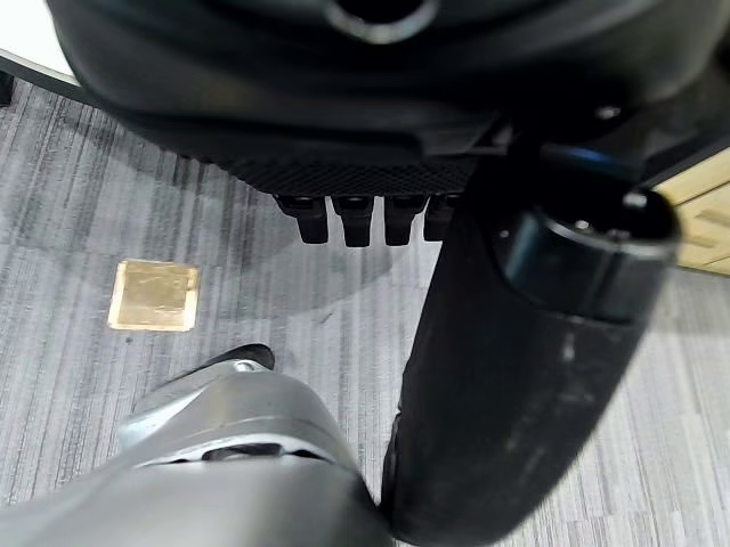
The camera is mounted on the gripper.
Operator: Let me know the depth of the point at (81, 467). I need it in meters.
Robot: about 0.487 m
Operator: From the point at (25, 460), how far is the point at (321, 496)? I need it in meters.
Robot: about 0.634 m
Operator: Depth of the point at (51, 360) from the viewer? I need it in meters.
Robot: about 0.506 m
Operator: Quick sanity check: the point at (98, 29) more than 0.019 m out from the camera? Write 1 for yes and 0 for no.
Robot: 1
Operator: From the point at (264, 149), how far is the point at (98, 29)? I need it in meters.
Robot: about 0.025 m
Operator: What's the camera depth reading for the point at (321, 496)? I need it in meters.
Robot: about 0.091 m
Operator: I'd like to know which is nearer the camera: the point at (248, 440) or the point at (25, 460).
Robot: the point at (248, 440)
Operator: quick q: the point at (264, 149) under 0.08 m from the cam? Write 1 for yes and 0 for no.
Robot: 1
